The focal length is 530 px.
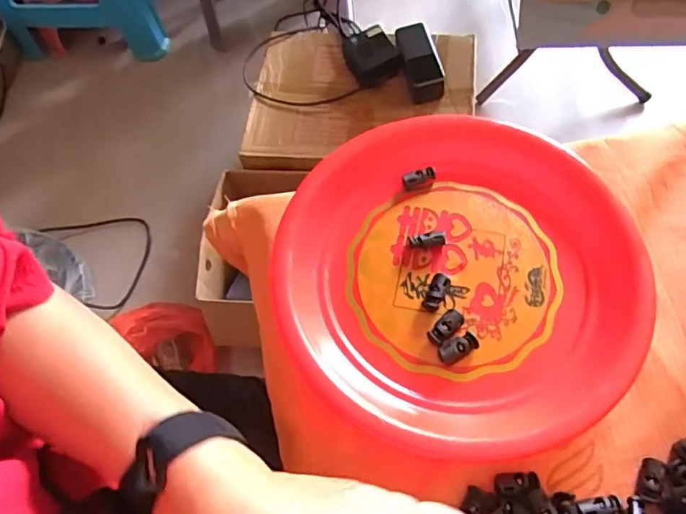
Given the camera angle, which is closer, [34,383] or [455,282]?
[34,383]

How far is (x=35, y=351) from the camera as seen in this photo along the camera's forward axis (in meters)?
0.288

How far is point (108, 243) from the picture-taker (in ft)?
3.426

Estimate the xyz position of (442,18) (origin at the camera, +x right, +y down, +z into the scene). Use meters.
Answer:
(0.253, -0.604, 1.320)

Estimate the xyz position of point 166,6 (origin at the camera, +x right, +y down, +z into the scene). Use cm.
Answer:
(-43.3, -61.5, 130.7)

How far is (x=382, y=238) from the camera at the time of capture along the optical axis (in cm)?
40.3

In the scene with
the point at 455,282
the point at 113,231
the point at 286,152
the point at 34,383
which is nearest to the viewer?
the point at 34,383

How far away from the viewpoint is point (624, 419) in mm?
349

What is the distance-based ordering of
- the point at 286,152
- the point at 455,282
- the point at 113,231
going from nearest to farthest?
the point at 455,282
the point at 286,152
the point at 113,231

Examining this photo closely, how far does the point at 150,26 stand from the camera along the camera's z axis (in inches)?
46.70

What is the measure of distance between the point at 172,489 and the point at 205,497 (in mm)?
16

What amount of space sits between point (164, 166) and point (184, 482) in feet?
3.593

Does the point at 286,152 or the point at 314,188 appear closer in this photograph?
the point at 314,188

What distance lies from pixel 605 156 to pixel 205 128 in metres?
0.971

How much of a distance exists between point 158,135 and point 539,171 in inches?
40.25

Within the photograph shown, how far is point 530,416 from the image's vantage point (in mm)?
330

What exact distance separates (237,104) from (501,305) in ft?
3.184

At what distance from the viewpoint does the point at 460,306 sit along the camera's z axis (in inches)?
14.74

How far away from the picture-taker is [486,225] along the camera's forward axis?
1.324 ft

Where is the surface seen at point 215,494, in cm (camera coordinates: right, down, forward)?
(-6.0, 11.2, 24.9)

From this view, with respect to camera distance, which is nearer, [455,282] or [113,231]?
[455,282]

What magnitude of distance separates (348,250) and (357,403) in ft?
0.383

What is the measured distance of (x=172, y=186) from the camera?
1265mm
